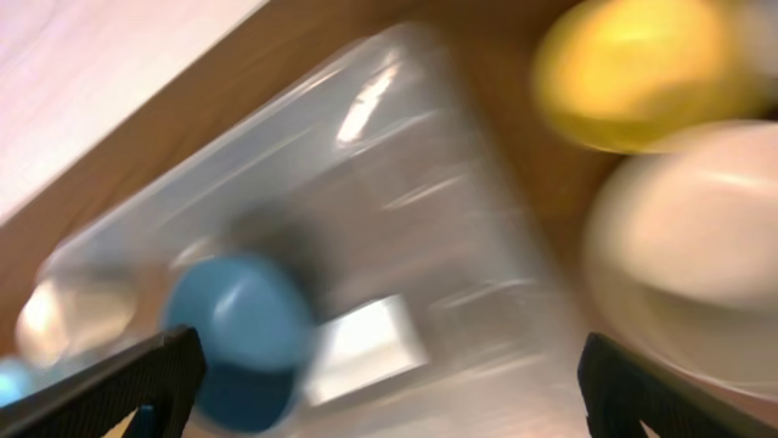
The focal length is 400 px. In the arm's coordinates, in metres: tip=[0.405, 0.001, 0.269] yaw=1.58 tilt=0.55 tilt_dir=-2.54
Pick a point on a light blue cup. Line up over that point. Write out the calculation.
Light blue cup: pixel (236, 298)
Where the gripper would land: (486, 263)
Gap right in the image: about -0.250 m
Gap up in the image: about -0.045 m
Image right, in the arm's axes = (cos(yaw), sin(yaw)) = (cos(1.58), sin(1.58)) = (-0.009, 1.000)
Image up, in the arm's axes = (-sin(yaw), cos(yaw)) = (-1.000, -0.009)
Move = gap right * image right + gap up * image up = -0.250 * (-0.009, 1.000) + (-0.045) * (-1.000, -0.009) = (0.047, -0.250) m
Target = tip + move = (0.405, 0.001) + (0.047, -0.250) = (0.452, -0.249) m
Distance to move = sqrt(0.047^2 + (-0.250)^2) = 0.254 m
Lined up already (within 0.02 m)? 0.254 >= 0.02, so no
